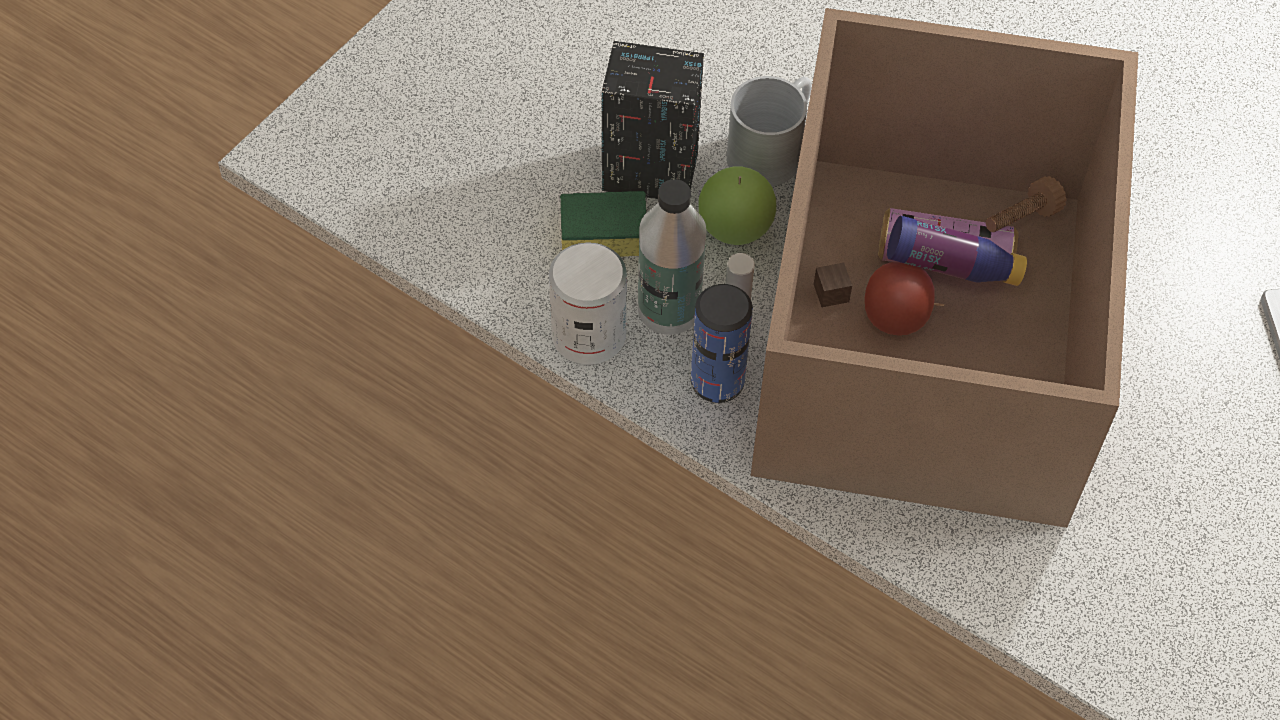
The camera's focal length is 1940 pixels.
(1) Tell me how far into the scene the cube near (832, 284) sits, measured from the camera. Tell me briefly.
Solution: Looks like 192 cm.
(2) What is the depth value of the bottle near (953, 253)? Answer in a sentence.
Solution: It's about 186 cm away.
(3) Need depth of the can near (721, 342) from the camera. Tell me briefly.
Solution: 179 cm, roughly.
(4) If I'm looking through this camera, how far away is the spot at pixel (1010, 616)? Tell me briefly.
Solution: Looks like 176 cm.
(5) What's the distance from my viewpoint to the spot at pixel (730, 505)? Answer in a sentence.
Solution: That's 263 cm.
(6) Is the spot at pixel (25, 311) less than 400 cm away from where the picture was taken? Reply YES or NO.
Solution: YES
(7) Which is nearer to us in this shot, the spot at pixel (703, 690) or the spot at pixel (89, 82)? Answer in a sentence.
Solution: The spot at pixel (703, 690) is the nearer one.
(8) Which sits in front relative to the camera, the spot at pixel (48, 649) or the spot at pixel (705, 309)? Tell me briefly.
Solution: The spot at pixel (705, 309), by the look of it.
